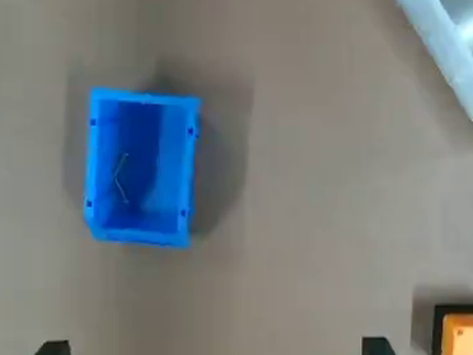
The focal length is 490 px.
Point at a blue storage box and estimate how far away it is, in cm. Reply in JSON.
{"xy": [143, 135], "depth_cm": 59.6}
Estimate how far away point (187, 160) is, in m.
0.530
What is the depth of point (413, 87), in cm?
58.6
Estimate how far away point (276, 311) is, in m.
0.630
